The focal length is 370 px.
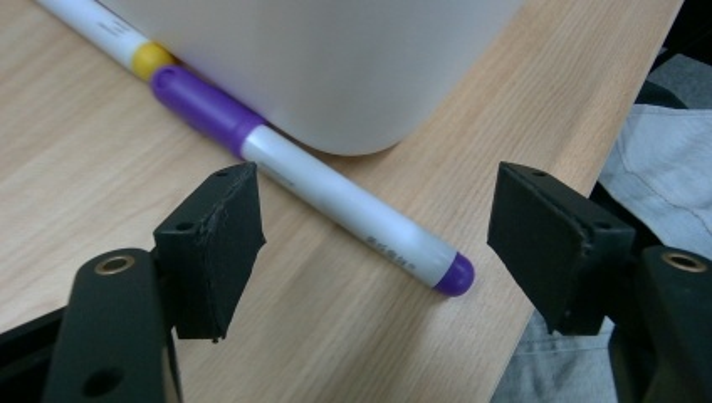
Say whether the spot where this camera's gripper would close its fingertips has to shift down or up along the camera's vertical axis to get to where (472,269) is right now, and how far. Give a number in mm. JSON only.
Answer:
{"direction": "down", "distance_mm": 27}

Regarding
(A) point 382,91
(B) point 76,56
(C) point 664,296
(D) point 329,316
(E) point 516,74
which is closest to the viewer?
(C) point 664,296

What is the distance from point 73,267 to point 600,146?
0.694 ft

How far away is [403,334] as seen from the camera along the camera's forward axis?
4.75 inches

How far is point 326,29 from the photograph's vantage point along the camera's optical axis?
0.083 m

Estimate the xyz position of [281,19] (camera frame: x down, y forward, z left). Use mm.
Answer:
(-43, 85, 18)

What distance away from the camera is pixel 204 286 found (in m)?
0.072

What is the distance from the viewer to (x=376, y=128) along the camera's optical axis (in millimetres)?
116

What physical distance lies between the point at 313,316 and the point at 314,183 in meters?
0.044

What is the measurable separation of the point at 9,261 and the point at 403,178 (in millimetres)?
136

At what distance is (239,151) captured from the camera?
13.0cm

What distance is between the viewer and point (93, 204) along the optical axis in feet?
0.414

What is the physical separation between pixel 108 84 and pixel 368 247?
0.123 metres

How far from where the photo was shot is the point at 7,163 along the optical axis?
12.8 centimetres

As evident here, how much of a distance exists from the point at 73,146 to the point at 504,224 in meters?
0.152

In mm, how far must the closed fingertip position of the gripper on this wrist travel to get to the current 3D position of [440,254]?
33

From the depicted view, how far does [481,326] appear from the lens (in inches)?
4.90

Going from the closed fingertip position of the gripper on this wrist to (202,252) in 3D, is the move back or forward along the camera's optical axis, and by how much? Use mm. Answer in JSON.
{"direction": "back", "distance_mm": 37}

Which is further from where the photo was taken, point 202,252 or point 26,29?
point 26,29

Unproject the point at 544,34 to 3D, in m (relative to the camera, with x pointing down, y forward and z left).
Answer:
(-0.086, 0.187, -0.098)

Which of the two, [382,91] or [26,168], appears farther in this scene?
[26,168]

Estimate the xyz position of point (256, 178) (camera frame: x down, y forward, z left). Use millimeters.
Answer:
(-6, 99, 27)

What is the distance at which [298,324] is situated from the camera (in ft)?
0.388

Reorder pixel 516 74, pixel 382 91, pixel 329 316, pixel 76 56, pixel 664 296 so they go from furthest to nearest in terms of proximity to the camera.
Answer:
pixel 516 74 > pixel 76 56 > pixel 329 316 > pixel 382 91 > pixel 664 296

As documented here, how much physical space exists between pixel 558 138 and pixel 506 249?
8.9 cm

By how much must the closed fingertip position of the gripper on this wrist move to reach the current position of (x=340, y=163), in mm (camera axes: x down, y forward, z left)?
(-10, 35, 11)

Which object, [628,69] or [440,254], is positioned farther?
[628,69]
